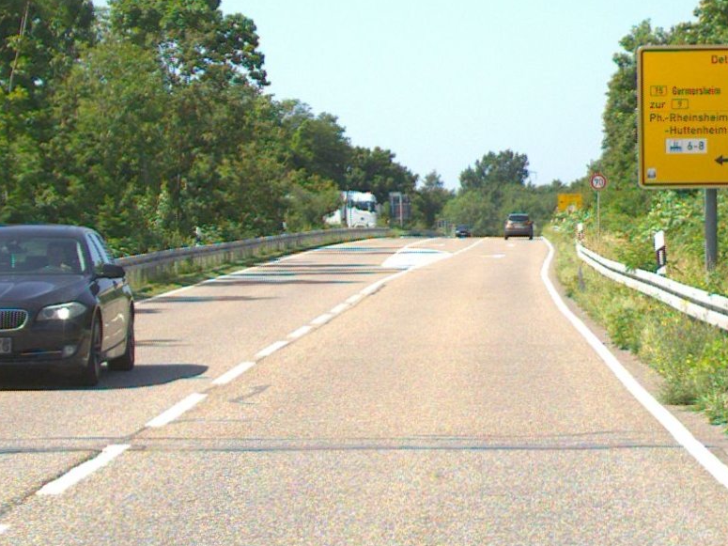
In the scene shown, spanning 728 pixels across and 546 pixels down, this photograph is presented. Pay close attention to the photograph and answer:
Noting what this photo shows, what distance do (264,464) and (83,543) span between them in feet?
15.7

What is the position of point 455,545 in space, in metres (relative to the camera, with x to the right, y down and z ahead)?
(0.40, 1.20, 14.32)

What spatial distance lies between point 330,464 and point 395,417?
4475mm

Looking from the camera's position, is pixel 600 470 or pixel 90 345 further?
pixel 90 345

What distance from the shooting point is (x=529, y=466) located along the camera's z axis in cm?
1890

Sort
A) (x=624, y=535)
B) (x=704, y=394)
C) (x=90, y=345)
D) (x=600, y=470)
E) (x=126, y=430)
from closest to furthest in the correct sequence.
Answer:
(x=624, y=535), (x=600, y=470), (x=126, y=430), (x=704, y=394), (x=90, y=345)

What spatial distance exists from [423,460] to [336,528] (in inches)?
168

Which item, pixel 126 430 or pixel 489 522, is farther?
pixel 126 430

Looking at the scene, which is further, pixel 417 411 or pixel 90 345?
pixel 90 345

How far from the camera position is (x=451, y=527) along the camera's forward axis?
15106 millimetres

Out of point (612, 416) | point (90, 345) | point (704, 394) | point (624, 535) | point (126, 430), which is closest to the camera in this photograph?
point (624, 535)

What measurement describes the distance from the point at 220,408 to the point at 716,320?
28.6 feet

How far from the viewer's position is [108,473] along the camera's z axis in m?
18.2

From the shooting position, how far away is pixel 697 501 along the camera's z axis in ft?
54.1

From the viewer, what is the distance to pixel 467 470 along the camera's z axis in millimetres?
18485

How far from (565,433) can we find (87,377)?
26.6 feet

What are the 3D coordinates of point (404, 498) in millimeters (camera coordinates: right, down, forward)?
(211, 1158, 16677)

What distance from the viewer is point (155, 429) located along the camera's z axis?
872 inches

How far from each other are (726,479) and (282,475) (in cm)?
253

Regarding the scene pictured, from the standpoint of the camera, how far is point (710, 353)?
2906cm

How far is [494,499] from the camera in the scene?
16.7 m

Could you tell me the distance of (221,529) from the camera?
15.0 metres

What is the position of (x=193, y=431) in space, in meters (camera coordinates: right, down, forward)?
(-1.17, 1.07, 22.06)
